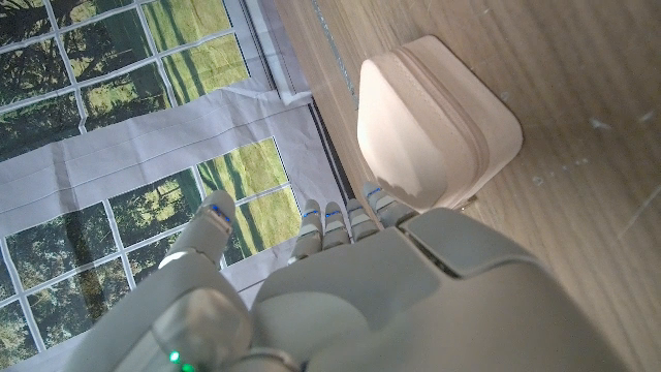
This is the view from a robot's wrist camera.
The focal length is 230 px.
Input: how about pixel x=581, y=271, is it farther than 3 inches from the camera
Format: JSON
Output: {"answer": true}
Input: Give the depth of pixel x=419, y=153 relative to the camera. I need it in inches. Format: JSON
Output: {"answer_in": 4.7}
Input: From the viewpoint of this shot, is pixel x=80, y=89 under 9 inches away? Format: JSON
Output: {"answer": false}
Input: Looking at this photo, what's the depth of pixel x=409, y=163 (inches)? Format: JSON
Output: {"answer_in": 5.1}
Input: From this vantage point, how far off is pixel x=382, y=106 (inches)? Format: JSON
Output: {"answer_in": 5.2}
